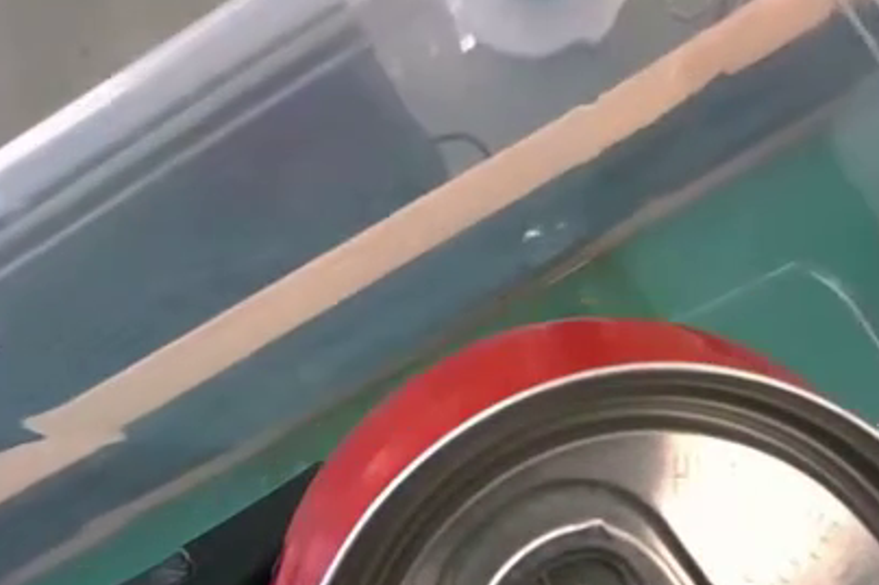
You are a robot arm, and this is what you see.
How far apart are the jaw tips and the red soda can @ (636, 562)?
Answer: ~0.044 meters.
